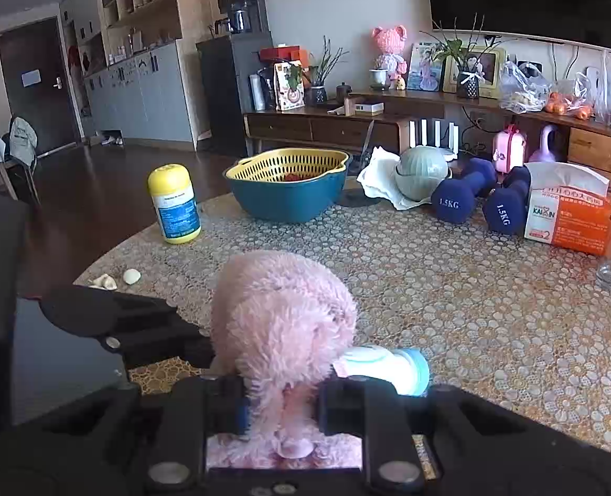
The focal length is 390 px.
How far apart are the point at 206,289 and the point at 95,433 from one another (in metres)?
0.400

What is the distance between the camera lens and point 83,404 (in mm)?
70

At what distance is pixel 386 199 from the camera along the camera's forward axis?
0.638 metres

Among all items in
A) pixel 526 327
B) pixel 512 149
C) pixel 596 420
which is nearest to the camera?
pixel 596 420

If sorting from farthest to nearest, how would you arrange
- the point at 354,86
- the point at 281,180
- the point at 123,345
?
the point at 354,86 → the point at 281,180 → the point at 123,345

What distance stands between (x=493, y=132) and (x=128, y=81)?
3.420 meters

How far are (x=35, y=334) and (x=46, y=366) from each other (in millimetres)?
20

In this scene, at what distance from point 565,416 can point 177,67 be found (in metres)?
3.306

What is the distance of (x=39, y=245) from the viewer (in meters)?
1.921

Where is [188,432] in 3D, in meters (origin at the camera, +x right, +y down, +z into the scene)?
(-0.022, 0.035, 0.065)

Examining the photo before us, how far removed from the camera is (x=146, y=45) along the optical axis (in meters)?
3.324

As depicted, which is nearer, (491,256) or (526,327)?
(526,327)

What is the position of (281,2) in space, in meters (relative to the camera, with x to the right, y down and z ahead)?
(-0.146, -1.705, 2.327)

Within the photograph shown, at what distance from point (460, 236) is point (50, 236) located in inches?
91.24

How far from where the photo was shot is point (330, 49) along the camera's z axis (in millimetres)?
2272

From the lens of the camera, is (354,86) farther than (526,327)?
Yes

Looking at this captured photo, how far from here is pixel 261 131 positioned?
2523mm

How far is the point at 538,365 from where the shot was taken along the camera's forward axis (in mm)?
292

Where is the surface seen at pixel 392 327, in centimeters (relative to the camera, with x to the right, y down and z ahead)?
(8.4, 7.5, 36.4)

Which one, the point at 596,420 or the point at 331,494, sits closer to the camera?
the point at 331,494

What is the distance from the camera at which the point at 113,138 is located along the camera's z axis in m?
4.224

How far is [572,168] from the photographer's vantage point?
0.420m

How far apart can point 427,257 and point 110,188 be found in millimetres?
2751
